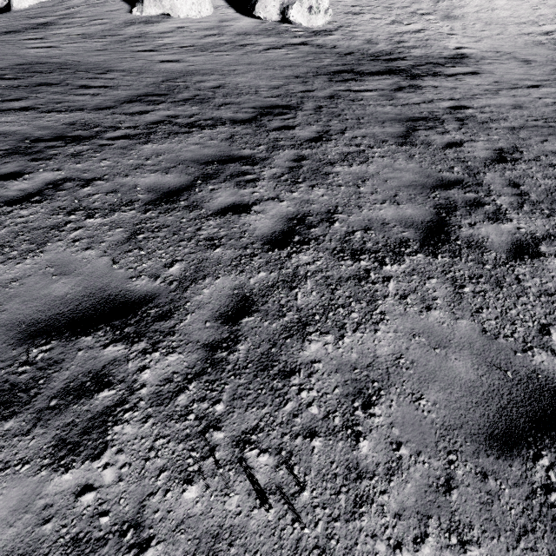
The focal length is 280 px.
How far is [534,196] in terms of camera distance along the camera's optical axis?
4.95 m

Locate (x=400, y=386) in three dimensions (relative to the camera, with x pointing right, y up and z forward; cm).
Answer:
(104, -92, 237)

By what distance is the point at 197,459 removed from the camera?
1.95 metres

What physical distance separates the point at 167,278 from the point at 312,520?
2.56 m

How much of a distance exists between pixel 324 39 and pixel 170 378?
22.1 metres

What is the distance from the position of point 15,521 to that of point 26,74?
15.3 meters

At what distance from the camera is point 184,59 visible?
43.3 feet

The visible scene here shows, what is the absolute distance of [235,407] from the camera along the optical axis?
7.23 ft

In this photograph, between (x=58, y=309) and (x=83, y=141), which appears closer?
(x=58, y=309)

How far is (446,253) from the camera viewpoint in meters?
3.69

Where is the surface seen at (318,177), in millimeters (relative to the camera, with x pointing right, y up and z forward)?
(756, 1877, 5199)

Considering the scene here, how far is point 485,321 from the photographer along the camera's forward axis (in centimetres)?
291

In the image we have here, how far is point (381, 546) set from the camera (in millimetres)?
1671

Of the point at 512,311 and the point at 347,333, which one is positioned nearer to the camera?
the point at 347,333

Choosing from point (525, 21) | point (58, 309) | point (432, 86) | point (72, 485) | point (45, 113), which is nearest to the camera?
point (72, 485)

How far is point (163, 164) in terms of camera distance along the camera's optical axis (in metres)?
5.38

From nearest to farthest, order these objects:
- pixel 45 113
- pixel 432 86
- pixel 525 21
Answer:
1. pixel 45 113
2. pixel 432 86
3. pixel 525 21

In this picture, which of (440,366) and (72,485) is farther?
(440,366)

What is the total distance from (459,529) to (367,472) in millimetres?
593

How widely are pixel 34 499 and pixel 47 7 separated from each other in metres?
40.7

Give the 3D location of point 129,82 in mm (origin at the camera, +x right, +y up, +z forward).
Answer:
(-5470, 7234, 10266)

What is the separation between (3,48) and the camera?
1428 centimetres

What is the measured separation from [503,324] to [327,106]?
8.39m
